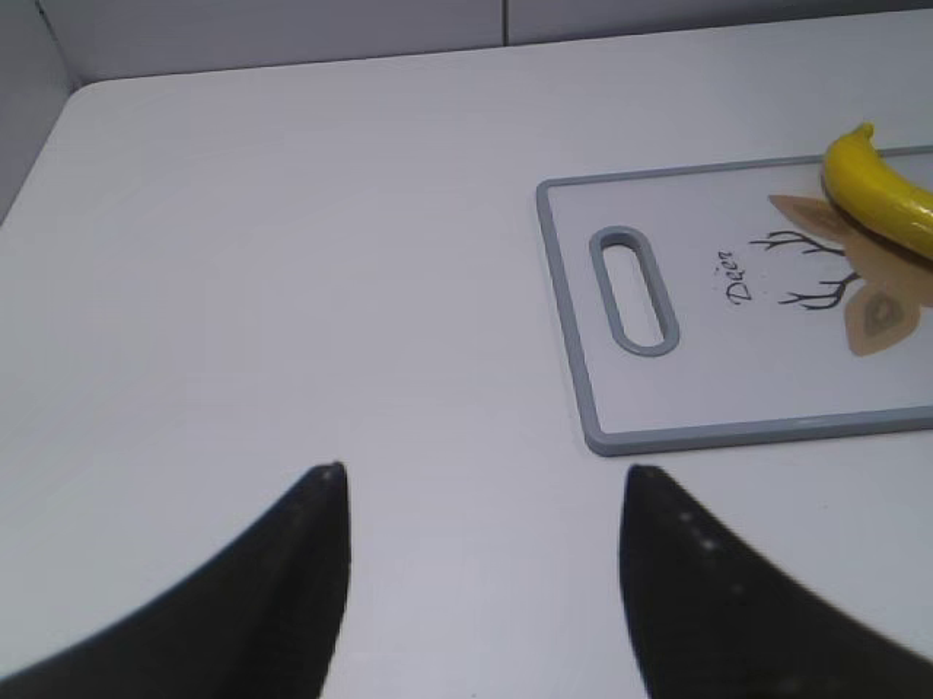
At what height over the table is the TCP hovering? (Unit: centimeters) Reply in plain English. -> The drop is 22.5 centimeters.
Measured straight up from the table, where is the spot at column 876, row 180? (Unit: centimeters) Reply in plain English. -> Its height is 3.6 centimeters.
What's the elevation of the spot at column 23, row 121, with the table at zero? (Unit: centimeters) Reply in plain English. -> It's 2.4 centimeters up.
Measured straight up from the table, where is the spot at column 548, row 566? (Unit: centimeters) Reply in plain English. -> It's 0.0 centimeters up.
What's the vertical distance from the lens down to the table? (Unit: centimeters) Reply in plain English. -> The camera is at 33.8 centimeters.
